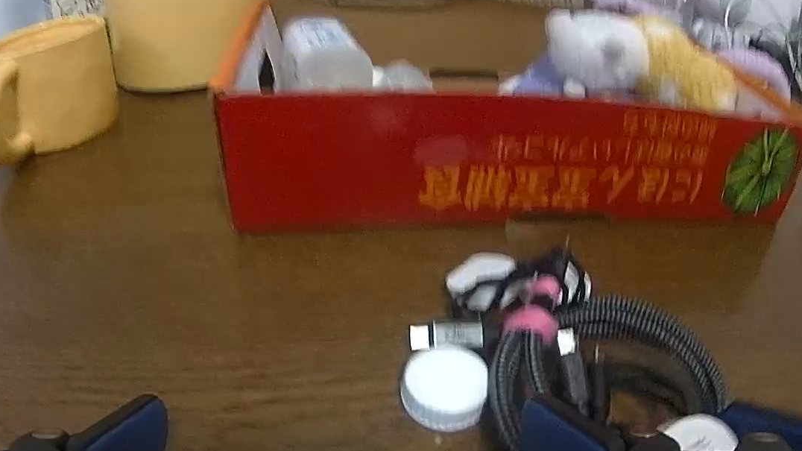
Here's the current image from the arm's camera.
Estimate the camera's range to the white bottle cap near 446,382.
around 175 millimeters
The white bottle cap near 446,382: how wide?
around 28 millimeters
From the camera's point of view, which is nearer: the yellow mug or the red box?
the red box
